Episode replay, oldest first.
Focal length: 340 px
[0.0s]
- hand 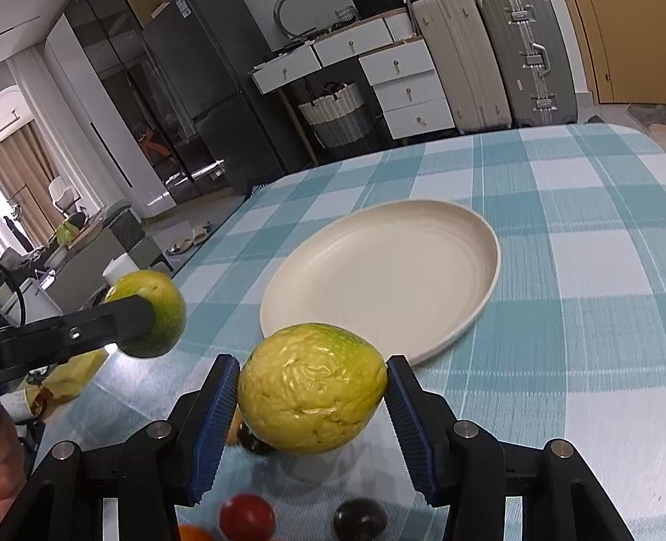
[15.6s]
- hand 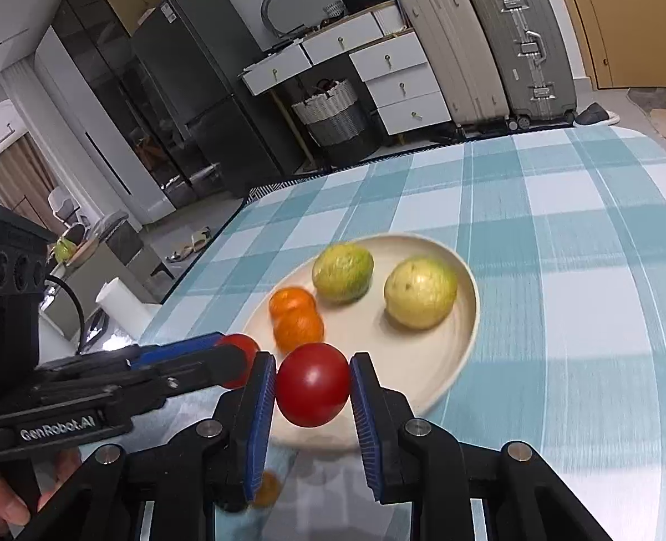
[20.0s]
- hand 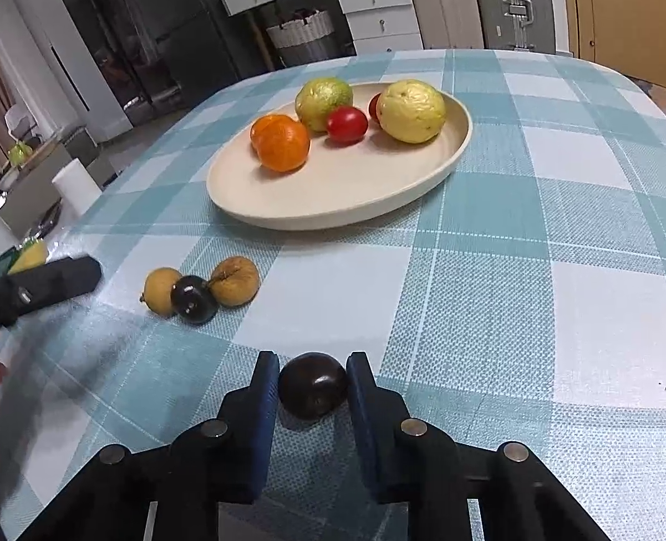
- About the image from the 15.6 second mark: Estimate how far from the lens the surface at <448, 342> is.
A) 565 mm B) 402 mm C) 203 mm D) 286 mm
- C) 203 mm
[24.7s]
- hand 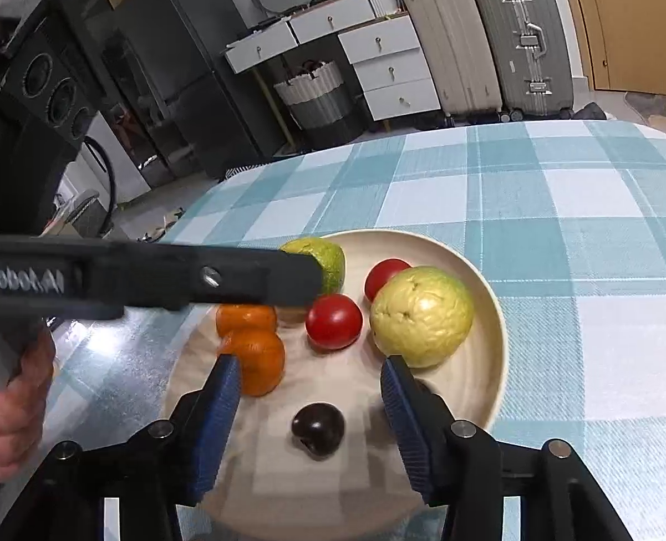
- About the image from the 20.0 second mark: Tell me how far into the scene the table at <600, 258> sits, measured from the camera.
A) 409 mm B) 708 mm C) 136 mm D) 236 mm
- C) 136 mm
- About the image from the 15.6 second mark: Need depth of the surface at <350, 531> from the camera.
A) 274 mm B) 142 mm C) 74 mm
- B) 142 mm
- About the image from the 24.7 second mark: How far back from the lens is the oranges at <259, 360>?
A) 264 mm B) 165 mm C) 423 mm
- B) 165 mm
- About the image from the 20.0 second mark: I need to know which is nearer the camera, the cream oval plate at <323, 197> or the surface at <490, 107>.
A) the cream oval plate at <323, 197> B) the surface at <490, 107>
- A) the cream oval plate at <323, 197>
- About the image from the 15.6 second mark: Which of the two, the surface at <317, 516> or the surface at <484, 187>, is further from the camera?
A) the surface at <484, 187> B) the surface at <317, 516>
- A) the surface at <484, 187>
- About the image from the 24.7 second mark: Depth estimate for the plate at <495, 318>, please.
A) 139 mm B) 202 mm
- A) 139 mm
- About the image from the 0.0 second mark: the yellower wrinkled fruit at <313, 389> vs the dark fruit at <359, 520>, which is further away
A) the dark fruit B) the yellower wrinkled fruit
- A) the dark fruit
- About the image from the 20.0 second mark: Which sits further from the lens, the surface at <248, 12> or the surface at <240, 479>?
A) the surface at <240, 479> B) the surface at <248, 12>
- B) the surface at <248, 12>
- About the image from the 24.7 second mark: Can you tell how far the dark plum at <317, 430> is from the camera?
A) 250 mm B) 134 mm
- B) 134 mm
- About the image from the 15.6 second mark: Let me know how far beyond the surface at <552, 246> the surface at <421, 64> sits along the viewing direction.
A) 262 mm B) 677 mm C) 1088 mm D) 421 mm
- C) 1088 mm
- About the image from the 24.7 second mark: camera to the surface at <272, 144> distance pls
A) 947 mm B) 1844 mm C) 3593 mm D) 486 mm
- B) 1844 mm
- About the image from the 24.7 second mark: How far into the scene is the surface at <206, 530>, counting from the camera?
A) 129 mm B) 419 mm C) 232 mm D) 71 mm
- A) 129 mm
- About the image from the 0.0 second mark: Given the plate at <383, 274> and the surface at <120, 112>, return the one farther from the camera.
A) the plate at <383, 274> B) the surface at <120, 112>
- B) the surface at <120, 112>
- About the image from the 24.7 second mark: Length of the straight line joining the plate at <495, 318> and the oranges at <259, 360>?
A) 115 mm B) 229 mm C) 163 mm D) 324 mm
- A) 115 mm
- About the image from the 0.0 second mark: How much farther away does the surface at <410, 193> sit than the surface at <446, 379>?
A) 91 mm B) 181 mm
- B) 181 mm
